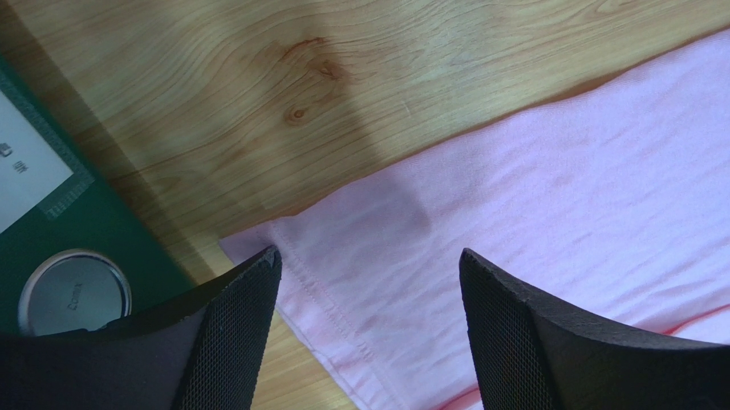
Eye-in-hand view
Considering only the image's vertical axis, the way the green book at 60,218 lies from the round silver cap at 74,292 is up.
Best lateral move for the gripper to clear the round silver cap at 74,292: right.
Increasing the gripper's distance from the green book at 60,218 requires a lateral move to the right.
